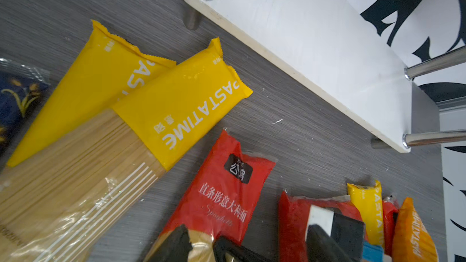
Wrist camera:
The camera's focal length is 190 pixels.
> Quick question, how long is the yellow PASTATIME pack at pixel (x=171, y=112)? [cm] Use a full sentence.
Along its longest axis, the yellow PASTATIME pack at pixel (x=171, y=112) measures 13.5 cm.
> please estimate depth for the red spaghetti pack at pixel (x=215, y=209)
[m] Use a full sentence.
The range from the camera to the red spaghetti pack at pixel (x=215, y=209) is 0.213 m.
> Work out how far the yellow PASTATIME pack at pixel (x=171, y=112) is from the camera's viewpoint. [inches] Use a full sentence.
The estimated depth of the yellow PASTATIME pack at pixel (x=171, y=112) from the camera is 8.2 in.
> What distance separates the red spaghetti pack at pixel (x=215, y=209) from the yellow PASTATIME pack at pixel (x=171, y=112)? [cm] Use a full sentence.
The distance from the red spaghetti pack at pixel (x=215, y=209) to the yellow PASTATIME pack at pixel (x=171, y=112) is 11.2 cm.
